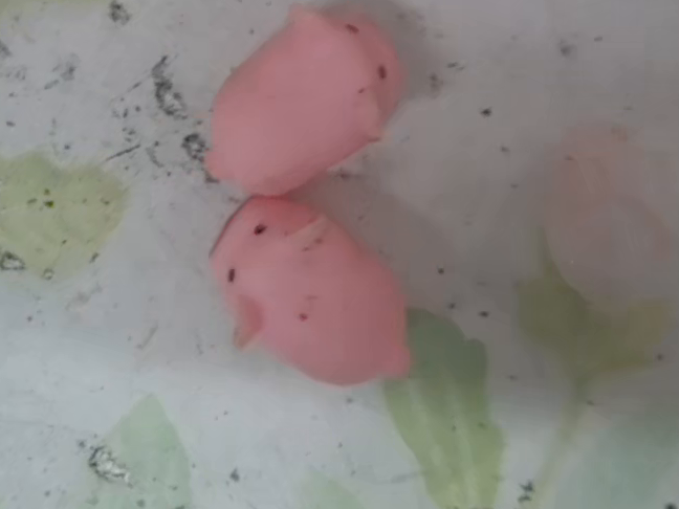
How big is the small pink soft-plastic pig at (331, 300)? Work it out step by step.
Physical size ≈ 4.6 cm
Opposite edges: (213, 251), (405, 332)
Size in pixels = √((405 − 213)² + (332 − 251)²) = 208 px
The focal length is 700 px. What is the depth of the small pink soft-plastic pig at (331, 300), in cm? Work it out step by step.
Depth = focal length × physical size ÷ size in pixels = 700 × 4.6 ÷ 208 = 15.5 cm
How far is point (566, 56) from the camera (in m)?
0.180
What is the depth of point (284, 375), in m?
0.176
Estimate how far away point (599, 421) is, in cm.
17.9
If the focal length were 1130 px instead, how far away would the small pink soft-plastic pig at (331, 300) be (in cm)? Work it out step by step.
Depth = focal length × physical size ÷ size in pixels = 1130 × 4.6 ÷ 208 = 25.0 cm
